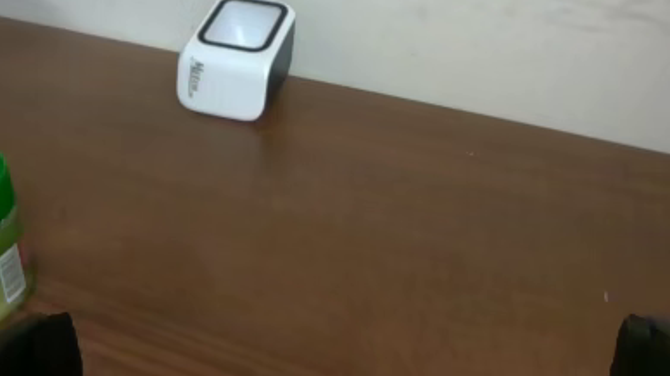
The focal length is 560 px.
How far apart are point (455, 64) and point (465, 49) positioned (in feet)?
0.07

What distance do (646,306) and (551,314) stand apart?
0.07 metres

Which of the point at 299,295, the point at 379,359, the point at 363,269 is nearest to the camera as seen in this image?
the point at 379,359

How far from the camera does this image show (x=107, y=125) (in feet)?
1.67

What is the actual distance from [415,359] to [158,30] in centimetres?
52.5

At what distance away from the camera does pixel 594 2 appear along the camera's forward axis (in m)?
0.53

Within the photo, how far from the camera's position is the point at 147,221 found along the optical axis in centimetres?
39.9

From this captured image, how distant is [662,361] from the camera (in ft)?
0.28

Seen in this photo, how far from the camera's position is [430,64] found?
605mm

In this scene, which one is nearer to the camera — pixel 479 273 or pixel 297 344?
pixel 297 344

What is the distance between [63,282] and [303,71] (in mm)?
385

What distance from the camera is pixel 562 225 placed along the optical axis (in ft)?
1.49

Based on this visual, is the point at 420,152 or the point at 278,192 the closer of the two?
the point at 278,192

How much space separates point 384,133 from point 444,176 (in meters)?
0.09

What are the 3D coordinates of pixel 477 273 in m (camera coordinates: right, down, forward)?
(0.099, 0.058, 0.393)

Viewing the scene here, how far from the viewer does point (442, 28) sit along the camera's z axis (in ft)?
1.91

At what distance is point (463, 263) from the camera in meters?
0.40

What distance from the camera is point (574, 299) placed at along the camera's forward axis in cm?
37.9

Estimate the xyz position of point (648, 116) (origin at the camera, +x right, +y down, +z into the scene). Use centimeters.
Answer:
(32.5, -7.4, 57.1)

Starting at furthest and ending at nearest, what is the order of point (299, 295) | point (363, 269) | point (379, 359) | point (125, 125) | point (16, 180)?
point (125, 125) > point (16, 180) > point (363, 269) > point (299, 295) > point (379, 359)

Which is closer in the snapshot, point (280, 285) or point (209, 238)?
point (280, 285)

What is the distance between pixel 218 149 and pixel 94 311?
0.20 meters

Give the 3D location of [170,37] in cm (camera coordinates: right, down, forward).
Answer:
(-20.2, -18.5, 67.4)
